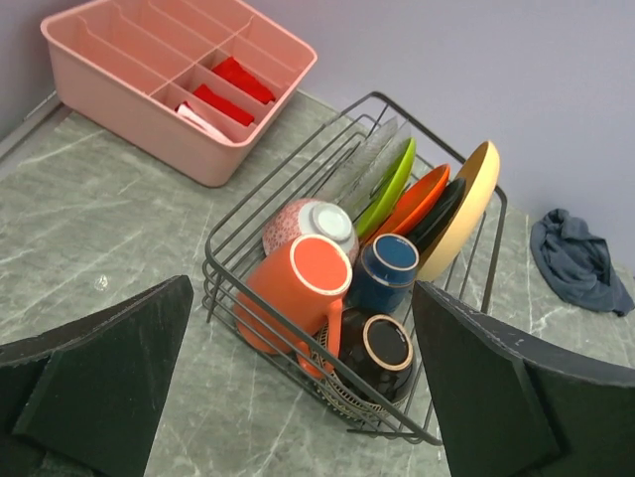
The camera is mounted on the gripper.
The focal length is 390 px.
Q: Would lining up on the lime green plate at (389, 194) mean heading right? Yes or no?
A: Yes
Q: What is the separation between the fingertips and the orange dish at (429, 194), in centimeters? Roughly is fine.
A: The orange dish is 31 centimeters away.
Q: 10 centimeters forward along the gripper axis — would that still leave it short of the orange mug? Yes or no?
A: No
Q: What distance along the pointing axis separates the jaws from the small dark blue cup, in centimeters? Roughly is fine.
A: Estimated 14 centimeters.
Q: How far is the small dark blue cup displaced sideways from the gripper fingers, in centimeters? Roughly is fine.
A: Approximately 7 centimeters right.
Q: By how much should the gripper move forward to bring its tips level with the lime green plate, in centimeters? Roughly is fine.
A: The lime green plate is 23 centimeters ahead.
